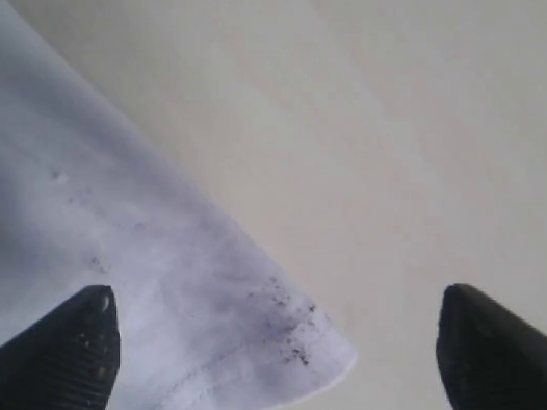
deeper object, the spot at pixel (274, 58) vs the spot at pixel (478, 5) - The spot at pixel (478, 5)
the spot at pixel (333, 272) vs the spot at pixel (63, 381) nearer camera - The spot at pixel (63, 381)
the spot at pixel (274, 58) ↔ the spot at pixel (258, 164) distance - 43mm
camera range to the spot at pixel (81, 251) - 146mm
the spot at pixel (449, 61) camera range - 237mm
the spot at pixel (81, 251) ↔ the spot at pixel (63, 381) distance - 57mm
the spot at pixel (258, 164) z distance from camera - 185mm
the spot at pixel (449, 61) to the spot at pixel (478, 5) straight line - 41mm
